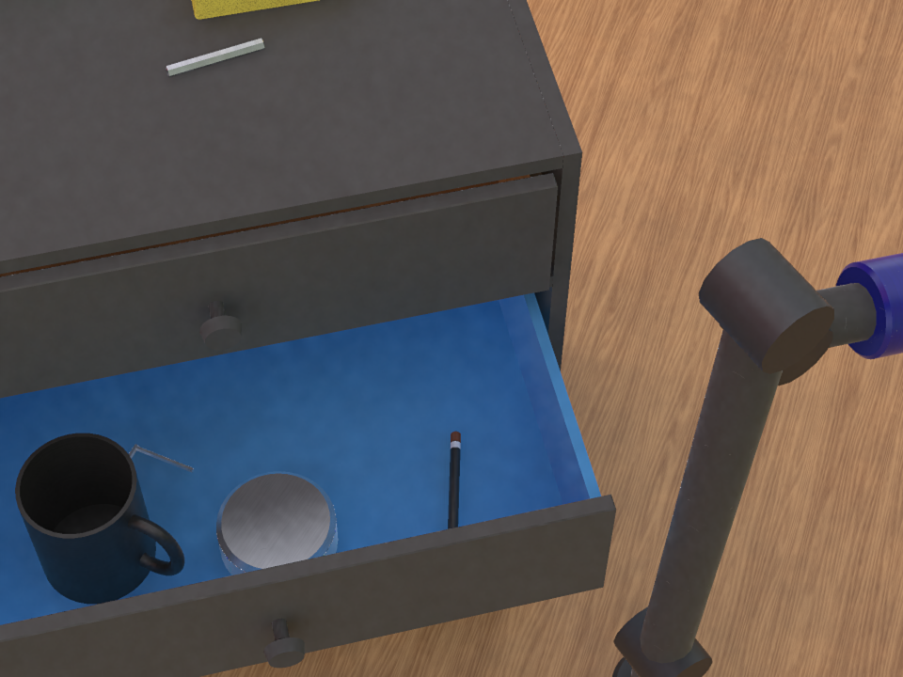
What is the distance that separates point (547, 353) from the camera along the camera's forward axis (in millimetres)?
1292

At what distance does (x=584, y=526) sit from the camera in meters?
1.206

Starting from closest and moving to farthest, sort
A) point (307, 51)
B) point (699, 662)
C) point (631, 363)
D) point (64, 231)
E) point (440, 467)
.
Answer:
1. point (64, 231)
2. point (307, 51)
3. point (440, 467)
4. point (699, 662)
5. point (631, 363)

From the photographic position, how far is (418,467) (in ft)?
4.416

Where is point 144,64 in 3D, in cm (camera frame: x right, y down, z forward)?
(-20.6, -18.4, 121.6)

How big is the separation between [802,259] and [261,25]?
0.757 m

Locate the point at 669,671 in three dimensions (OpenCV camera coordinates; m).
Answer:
(0.172, 0.263, 1.427)

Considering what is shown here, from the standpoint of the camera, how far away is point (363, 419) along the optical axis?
1369mm

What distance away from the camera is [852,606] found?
1.594m

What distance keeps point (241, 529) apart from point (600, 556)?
0.253 m

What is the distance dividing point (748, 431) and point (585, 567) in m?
0.176

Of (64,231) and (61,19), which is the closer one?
(64,231)

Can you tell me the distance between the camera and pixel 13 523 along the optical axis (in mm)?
1319

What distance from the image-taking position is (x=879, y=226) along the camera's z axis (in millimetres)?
1830

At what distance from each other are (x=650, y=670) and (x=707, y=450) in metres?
0.320

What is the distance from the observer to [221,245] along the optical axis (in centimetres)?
115.0

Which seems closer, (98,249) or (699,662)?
(98,249)

